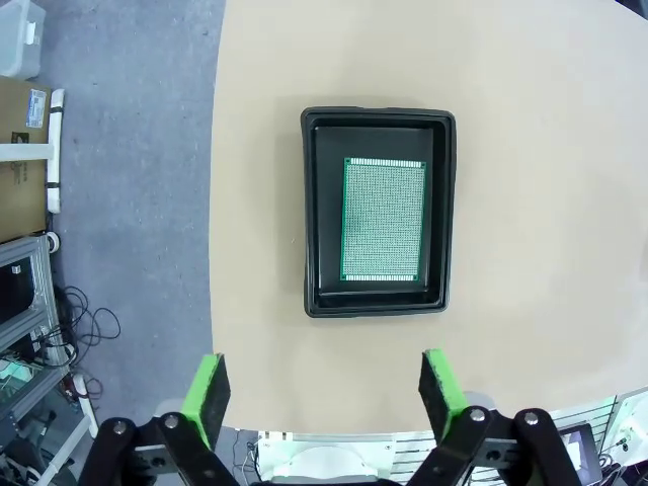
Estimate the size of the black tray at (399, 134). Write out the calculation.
Real size ≈ 18.8 cm
Edges: (378, 109), (378, 314)
Size in pixels = 314 − 109 = 205 px
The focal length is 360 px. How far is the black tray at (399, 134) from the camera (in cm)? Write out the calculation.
Depth = focal length × real size ÷ size in pixels = 360 × 18.8 ÷ 205 = 33.0 cm
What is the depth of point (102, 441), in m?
0.078
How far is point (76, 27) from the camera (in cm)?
102.3
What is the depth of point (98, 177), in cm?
116.7
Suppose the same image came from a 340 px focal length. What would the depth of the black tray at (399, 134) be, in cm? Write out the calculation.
Depth = focal length × real size ÷ size in pixels = 340 × 18.8 ÷ 205 = 31.2 cm
